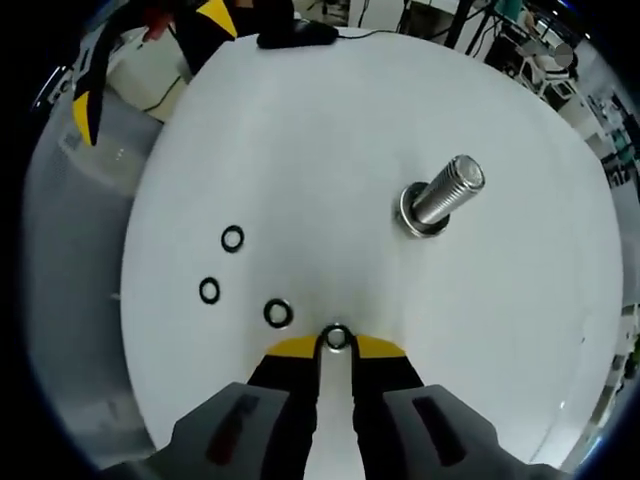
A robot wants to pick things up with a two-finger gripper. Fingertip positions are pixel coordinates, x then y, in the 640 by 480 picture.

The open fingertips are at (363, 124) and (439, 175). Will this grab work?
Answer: No

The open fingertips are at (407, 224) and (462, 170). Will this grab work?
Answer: Yes

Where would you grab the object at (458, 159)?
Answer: [[405, 164], [473, 230]]

